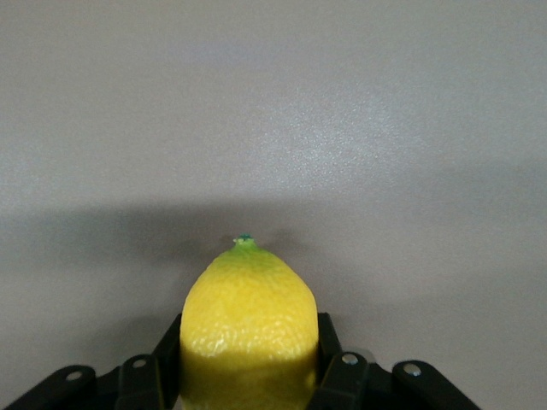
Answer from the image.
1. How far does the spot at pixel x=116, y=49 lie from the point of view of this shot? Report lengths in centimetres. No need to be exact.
Roughly 16 cm from the viewpoint.
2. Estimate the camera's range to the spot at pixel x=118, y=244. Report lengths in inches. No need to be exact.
Around 6 in.
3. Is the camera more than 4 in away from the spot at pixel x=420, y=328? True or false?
true
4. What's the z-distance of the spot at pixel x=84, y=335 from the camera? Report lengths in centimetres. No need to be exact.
17 cm, roughly.
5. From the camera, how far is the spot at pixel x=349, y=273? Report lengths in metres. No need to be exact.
I'd say 0.17 m.
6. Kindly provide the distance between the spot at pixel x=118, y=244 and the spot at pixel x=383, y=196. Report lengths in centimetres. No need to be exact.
Approximately 13 cm.
